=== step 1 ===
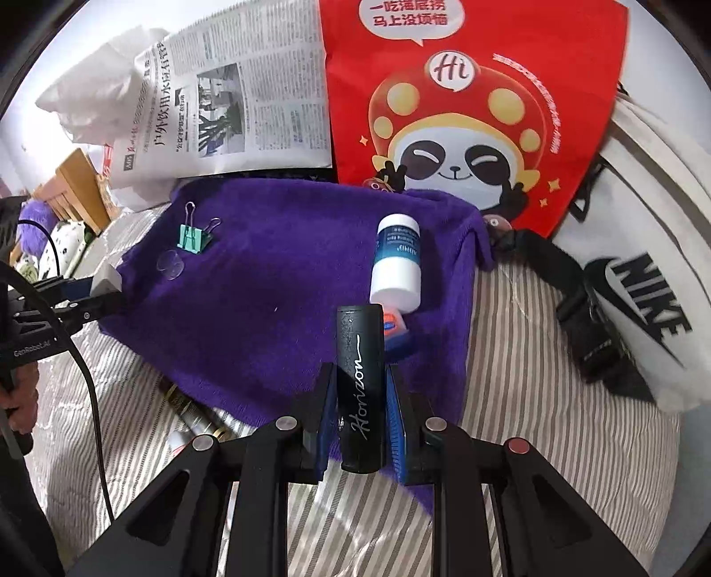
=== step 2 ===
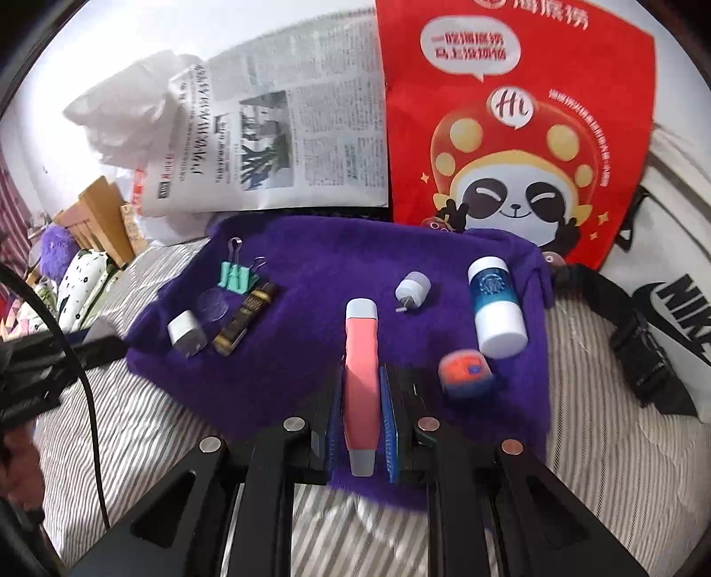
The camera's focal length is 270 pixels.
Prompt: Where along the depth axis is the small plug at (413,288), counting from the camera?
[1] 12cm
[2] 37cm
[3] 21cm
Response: [3]

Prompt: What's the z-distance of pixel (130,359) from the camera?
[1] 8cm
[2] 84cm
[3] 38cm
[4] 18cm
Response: [4]

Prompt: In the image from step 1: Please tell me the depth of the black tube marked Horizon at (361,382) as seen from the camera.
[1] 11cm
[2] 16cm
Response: [1]

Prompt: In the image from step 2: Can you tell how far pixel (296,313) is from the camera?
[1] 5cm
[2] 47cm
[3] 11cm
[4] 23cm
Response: [4]

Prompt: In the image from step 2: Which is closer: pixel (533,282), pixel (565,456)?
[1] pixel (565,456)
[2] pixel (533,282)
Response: [1]

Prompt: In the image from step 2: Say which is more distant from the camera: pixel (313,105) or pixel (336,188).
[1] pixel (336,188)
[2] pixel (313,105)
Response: [1]

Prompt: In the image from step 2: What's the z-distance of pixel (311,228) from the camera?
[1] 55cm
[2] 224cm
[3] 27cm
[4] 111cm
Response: [3]

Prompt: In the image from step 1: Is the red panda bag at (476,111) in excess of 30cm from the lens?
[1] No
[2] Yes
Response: [1]

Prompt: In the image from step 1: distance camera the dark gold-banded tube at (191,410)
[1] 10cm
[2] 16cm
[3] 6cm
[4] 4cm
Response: [2]

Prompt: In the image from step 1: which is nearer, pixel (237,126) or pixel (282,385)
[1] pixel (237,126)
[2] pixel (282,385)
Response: [2]

